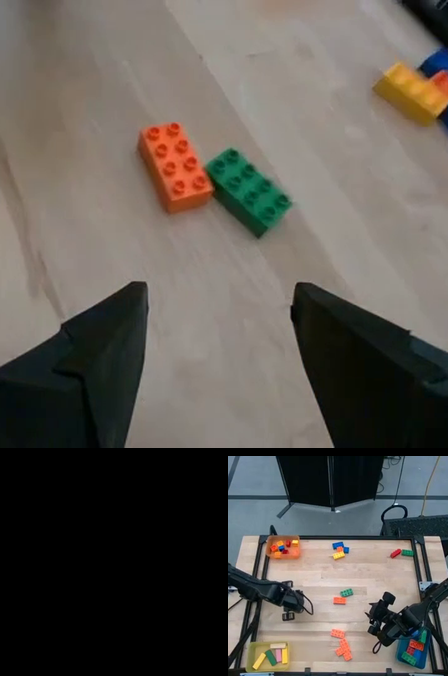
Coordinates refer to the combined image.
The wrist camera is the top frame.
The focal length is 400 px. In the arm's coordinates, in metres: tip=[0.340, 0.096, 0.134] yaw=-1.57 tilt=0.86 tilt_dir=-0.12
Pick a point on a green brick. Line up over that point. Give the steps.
Green brick: at (249, 191)
Going straight down, the gripper lands at: (168, 372)
Gap right in the image ≈ 0.051 m
Gap up in the image ≈ 0.120 m
Image right, in the arm's axes = (cos(yaw), sin(yaw)) = (cos(-1.57), sin(-1.57)) = (0.001, -1.000)
Image up, in the arm's axes = (-sin(yaw), cos(yaw)) = (1.000, 0.001)
Move = gap right × image right + gap up × image up = 0.051 × (0.001, -1.000) + 0.120 × (1.000, 0.001) = (0.120, -0.051) m
Goal = tip + move = (0.340, 0.096) + (0.120, -0.051) = (0.460, 0.045) m
Length of the move = √(0.120² + (-0.051)²) = 0.130 m
Lined up before moving (within 0.02 m)? 0.130 ≥ 0.02, so no
